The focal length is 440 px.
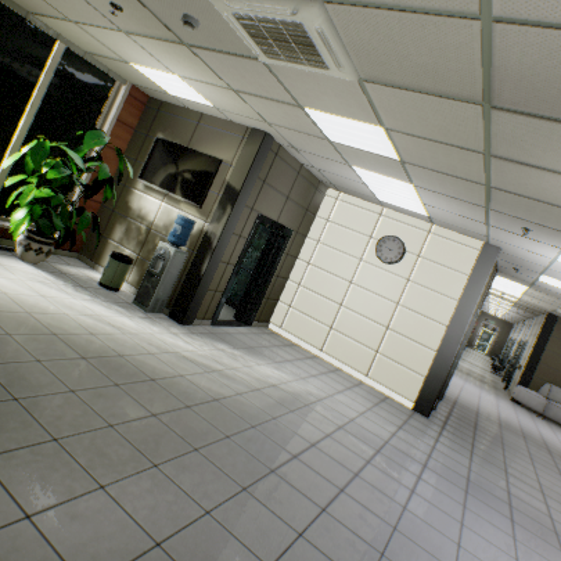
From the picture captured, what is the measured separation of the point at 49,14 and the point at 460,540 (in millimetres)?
7414

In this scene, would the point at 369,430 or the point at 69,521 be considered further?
the point at 369,430

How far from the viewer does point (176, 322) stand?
22.9 feet

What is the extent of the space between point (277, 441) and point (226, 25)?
3.89 meters

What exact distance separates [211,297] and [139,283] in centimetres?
124

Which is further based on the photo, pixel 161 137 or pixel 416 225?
pixel 416 225

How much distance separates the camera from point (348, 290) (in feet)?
30.0

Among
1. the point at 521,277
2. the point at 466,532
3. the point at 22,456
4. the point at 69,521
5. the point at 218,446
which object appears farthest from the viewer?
the point at 521,277

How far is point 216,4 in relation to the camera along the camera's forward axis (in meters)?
3.05

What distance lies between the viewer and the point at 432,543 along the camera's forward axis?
4.12 metres

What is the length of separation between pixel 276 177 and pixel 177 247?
6.90ft

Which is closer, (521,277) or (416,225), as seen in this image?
(416,225)

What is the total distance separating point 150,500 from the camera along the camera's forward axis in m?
2.95

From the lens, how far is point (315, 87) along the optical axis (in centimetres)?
406

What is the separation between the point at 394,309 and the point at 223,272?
3469 mm

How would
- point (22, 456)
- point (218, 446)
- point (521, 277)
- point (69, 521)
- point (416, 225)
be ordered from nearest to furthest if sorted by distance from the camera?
point (69, 521) → point (22, 456) → point (218, 446) → point (416, 225) → point (521, 277)

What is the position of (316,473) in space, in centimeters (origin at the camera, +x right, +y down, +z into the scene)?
(32, 173, 435)

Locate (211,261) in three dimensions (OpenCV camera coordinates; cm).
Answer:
(-109, -33, 688)

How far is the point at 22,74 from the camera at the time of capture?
19.7ft

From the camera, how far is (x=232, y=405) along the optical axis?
4.94 m

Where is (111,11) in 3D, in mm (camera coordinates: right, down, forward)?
(-1762, -2800, 4227)

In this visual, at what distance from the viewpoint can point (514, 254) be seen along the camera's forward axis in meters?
8.11

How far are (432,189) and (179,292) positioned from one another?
13.3 feet
